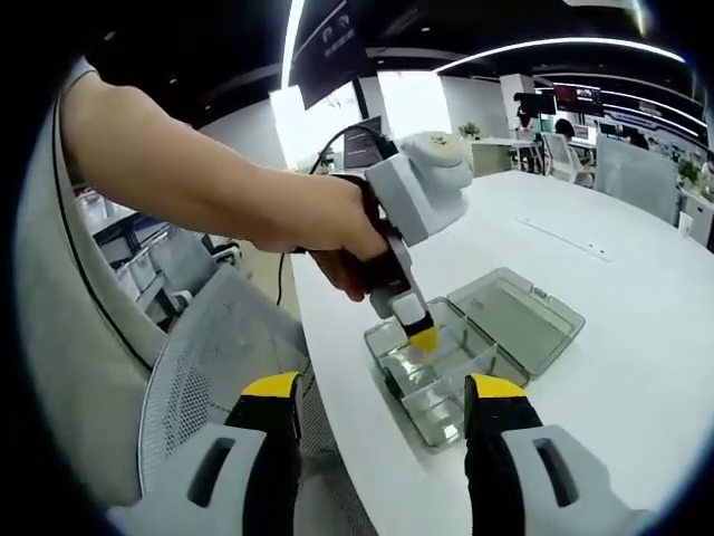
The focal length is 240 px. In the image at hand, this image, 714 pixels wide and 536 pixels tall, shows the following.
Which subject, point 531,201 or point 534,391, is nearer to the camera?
point 534,391

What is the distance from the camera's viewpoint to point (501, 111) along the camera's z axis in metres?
4.168

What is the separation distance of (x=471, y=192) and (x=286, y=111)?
403.0 cm

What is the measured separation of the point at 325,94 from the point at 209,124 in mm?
4067

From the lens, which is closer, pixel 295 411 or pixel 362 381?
pixel 295 411

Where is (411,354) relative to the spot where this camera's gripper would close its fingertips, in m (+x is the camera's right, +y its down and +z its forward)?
(0.033, 0.051, 0.160)

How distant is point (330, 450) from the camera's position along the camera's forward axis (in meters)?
0.198

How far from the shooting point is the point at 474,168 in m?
3.405

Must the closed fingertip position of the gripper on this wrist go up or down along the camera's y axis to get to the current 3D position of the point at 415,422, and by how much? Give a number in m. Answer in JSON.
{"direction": "down", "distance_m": 0.088}

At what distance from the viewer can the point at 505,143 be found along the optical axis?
9.410 feet

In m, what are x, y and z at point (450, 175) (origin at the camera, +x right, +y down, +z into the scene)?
(0.049, -0.063, 0.141)

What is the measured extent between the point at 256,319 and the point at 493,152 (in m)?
4.316

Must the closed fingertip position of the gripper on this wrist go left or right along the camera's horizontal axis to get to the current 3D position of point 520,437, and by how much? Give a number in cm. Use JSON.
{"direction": "right", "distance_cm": 3.4}

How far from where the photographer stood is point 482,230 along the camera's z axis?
53.3 centimetres

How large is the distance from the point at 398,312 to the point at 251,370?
219mm

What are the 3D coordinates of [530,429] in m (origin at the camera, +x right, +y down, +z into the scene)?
(0.051, 0.052, 0.052)

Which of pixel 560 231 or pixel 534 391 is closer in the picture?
pixel 534 391

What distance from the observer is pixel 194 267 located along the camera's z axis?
1504 mm

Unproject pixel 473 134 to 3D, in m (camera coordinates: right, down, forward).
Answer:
(1.777, -2.510, 3.513)

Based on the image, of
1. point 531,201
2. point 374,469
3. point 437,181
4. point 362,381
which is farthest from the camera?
point 531,201

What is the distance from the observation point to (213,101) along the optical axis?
2.604 meters

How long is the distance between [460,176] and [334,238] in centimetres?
9.4

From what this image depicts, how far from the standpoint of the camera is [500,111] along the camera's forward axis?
416.9cm

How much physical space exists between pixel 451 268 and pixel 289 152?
412.1 centimetres

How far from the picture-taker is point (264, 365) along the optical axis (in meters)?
0.282

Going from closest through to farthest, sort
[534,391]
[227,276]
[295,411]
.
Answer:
[295,411] → [534,391] → [227,276]

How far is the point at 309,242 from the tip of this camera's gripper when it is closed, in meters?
0.098
